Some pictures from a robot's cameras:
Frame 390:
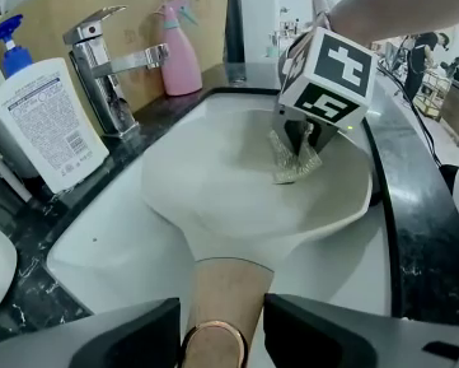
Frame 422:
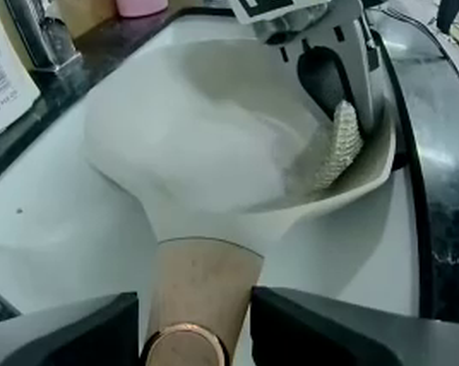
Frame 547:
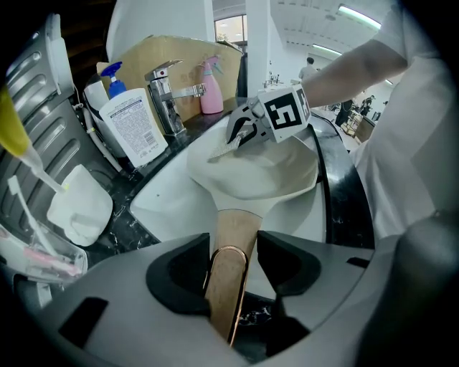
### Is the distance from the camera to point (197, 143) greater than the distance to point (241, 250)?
Yes

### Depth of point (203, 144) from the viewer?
~269 millimeters

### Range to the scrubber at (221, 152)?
~259 millimeters

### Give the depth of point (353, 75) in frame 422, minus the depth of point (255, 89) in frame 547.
-969 millimeters

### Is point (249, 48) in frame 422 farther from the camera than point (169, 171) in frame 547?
Yes

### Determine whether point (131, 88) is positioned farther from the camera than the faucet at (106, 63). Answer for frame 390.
Yes

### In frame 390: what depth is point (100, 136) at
~282 millimeters

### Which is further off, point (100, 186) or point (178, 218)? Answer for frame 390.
Point (100, 186)

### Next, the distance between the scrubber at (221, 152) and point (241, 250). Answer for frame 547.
~220 millimeters

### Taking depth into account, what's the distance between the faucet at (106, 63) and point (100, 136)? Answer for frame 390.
~128 millimeters

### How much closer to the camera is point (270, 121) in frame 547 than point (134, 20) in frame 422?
171 millimeters

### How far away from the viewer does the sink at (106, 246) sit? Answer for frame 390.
~181 millimeters

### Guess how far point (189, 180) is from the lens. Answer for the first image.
~280 millimeters

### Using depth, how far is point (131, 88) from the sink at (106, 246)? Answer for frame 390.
~307 millimeters

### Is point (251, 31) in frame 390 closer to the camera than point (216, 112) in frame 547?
No

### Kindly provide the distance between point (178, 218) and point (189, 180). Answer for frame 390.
~113 millimeters

